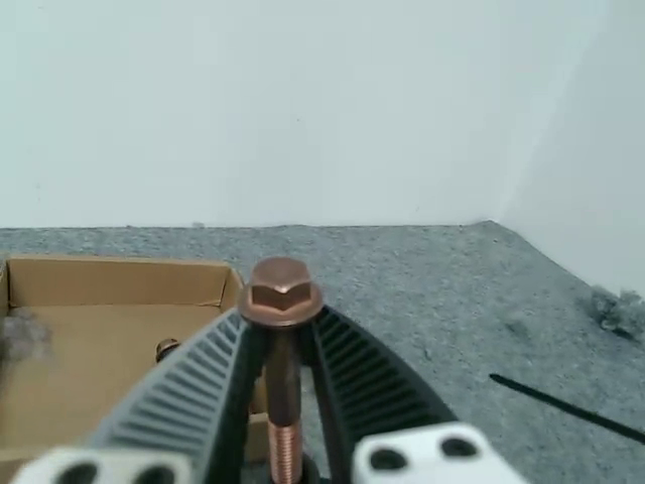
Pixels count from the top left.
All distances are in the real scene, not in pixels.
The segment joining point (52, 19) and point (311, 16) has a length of 20.7 cm.
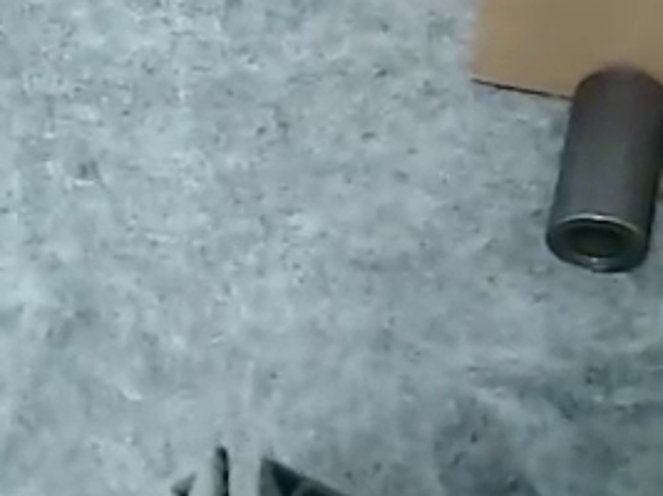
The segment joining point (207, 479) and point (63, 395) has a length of 6.6 cm.
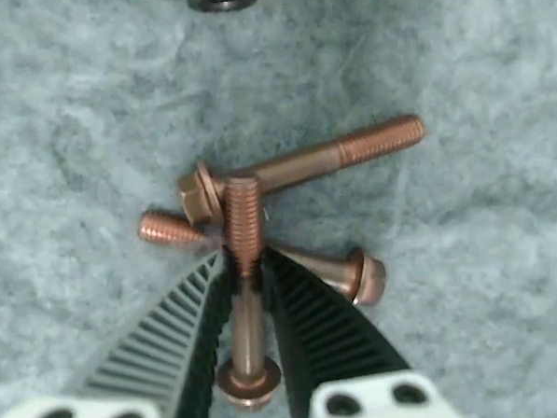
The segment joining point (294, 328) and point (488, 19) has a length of 10.5 cm.
